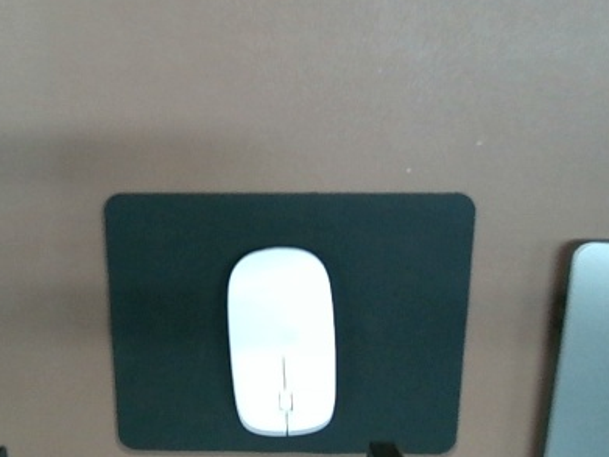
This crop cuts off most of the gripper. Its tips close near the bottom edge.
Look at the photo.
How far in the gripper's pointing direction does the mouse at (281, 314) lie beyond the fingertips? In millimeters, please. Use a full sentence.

The axial distance from the jaws to the mouse at (281, 314) is 167 mm.

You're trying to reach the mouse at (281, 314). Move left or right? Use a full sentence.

Measured against the claw, the mouse at (281, 314) lies right.

